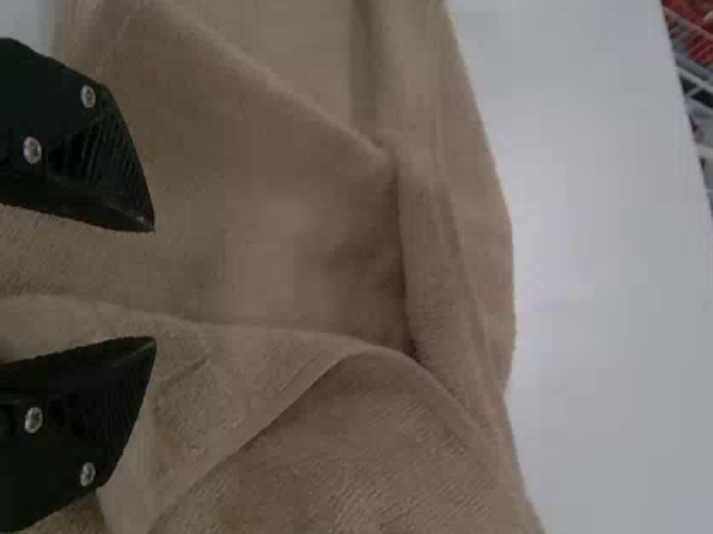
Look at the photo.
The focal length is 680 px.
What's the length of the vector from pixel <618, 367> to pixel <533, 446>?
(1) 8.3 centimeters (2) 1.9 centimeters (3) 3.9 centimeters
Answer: 1
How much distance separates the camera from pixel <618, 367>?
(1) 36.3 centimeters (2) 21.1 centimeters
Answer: 1
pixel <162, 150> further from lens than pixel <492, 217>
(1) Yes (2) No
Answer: 2
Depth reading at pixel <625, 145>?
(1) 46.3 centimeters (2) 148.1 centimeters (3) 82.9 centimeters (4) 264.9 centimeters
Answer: 1
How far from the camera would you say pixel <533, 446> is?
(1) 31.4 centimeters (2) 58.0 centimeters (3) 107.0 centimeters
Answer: 1
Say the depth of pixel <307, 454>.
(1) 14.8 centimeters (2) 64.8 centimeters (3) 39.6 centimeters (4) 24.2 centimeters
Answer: 4
